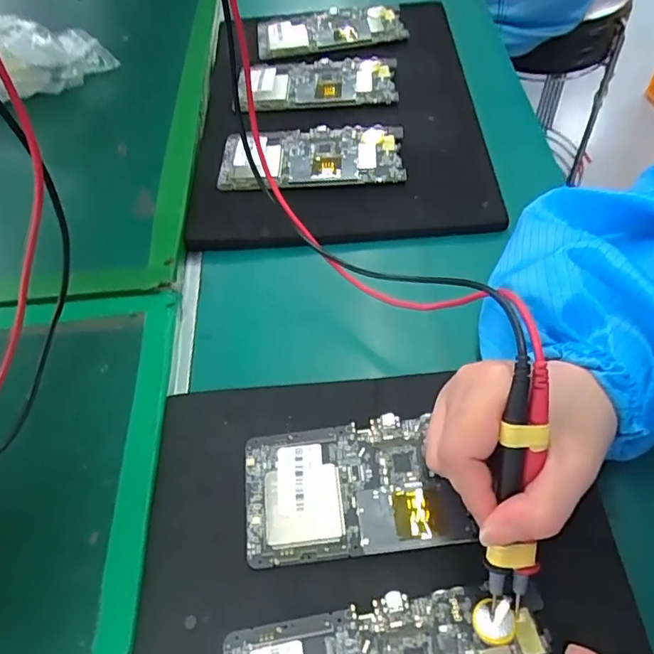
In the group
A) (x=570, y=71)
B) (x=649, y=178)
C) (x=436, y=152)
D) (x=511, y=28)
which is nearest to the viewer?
(x=649, y=178)

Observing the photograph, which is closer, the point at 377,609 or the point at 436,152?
the point at 377,609

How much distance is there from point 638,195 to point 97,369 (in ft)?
1.183

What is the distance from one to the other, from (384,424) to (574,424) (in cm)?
10.9

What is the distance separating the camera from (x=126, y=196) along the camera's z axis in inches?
17.44

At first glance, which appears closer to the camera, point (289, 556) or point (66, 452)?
point (289, 556)

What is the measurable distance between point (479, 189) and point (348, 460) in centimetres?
25.5

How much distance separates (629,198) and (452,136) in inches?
7.60

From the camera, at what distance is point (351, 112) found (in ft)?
1.635

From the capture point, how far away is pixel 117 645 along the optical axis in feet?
0.870

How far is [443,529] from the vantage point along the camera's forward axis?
281 mm

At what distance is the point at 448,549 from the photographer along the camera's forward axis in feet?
0.916

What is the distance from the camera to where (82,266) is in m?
0.404

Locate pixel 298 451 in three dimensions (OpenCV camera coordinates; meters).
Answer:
(-0.017, 0.073, 0.313)

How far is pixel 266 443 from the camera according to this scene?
1.044 feet

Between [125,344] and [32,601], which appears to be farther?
[125,344]

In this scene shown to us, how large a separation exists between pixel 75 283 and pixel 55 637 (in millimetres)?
232

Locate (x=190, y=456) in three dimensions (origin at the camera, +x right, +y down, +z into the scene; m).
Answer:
(-0.082, 0.078, 0.322)

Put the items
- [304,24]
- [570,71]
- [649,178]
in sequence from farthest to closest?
[570,71] > [304,24] > [649,178]

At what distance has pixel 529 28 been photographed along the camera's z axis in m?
0.917

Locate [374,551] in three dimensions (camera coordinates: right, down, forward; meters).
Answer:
(0.025, 0.118, 0.278)

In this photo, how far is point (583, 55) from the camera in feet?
3.194

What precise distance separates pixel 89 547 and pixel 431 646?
7.34 inches
